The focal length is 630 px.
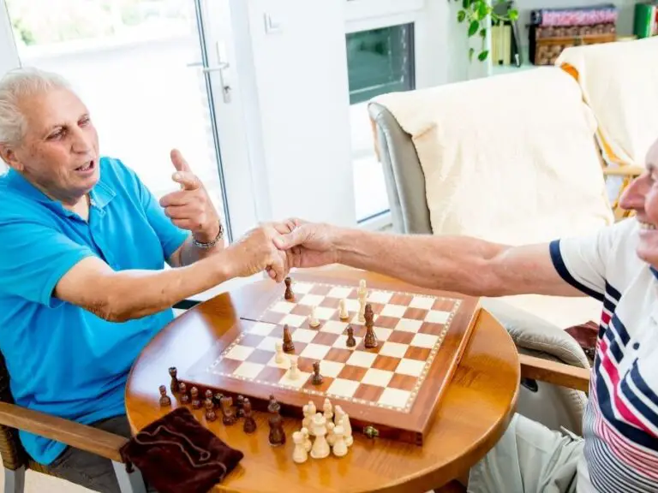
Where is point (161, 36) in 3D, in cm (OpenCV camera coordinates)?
(-103, -129, 383)

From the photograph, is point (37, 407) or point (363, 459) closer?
point (363, 459)

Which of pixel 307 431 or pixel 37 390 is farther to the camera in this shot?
pixel 37 390

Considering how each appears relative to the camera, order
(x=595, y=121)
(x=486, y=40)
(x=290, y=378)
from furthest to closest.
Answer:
(x=486, y=40) > (x=595, y=121) > (x=290, y=378)

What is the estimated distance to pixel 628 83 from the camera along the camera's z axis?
9.53 feet

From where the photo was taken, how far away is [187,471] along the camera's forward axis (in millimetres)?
1055

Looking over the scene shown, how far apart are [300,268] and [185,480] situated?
2.62 feet

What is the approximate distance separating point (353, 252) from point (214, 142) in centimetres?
166

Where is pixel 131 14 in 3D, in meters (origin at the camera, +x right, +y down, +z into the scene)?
(-1.05, -1.23, 3.32)

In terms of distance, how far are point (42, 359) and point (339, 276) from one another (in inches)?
30.8

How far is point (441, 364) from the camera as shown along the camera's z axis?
50.2 inches

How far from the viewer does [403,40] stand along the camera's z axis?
378 cm

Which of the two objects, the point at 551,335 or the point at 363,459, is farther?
the point at 551,335

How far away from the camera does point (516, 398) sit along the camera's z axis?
1.23m

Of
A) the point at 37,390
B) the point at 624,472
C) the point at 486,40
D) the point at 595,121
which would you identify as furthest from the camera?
the point at 486,40

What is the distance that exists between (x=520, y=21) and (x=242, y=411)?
361cm

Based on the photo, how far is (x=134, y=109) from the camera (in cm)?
443

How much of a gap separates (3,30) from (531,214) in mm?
2082

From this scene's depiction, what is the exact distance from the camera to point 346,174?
339 centimetres

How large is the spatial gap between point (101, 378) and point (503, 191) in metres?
1.62

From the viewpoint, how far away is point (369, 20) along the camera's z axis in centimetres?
350

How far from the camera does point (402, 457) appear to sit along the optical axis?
1066mm

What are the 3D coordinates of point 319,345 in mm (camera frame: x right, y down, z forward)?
(-22, 220, 1394)
